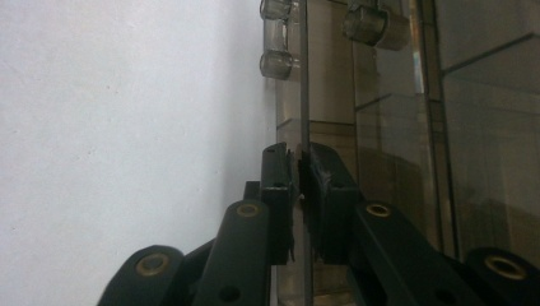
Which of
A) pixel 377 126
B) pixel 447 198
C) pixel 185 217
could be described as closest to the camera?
pixel 447 198

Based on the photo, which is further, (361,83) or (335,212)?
(361,83)

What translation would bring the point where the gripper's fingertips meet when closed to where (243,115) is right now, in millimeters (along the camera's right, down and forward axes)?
(-20, -23, 11)

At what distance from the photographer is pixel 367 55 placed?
0.092m

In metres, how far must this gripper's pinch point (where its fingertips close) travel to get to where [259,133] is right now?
0.024

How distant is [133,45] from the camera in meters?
0.112

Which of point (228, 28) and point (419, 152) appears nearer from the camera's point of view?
point (419, 152)

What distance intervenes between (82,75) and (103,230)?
0.059m

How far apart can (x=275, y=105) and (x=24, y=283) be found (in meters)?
0.112

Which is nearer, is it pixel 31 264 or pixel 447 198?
pixel 447 198

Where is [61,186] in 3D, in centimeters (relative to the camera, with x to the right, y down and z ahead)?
(-7.4, 1.2, 9.8)

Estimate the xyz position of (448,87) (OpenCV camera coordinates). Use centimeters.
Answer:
(4.3, -1.6, 6.6)

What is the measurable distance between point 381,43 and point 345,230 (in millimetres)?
58

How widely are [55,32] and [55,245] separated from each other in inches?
3.09

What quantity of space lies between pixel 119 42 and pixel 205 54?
0.034 meters

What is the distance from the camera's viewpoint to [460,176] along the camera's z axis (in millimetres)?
63

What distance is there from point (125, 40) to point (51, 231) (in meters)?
0.077

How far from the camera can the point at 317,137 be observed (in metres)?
0.118

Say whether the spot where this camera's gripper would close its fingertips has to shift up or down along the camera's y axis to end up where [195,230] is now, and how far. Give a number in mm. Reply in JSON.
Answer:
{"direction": "down", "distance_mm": 24}

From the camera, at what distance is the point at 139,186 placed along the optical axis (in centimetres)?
10.6

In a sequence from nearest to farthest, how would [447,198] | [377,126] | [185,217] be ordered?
1. [447,198]
2. [377,126]
3. [185,217]

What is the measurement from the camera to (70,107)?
4.03 inches

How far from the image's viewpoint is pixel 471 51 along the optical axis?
61 mm

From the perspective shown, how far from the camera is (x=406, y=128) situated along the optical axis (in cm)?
7.7

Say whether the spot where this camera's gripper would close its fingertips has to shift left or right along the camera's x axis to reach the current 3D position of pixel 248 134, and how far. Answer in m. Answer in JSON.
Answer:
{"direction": "left", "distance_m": 0.018}

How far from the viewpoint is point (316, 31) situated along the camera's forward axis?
13.7 cm

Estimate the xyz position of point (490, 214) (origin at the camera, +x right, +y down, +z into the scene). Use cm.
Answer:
(4.4, 1.2, 5.5)
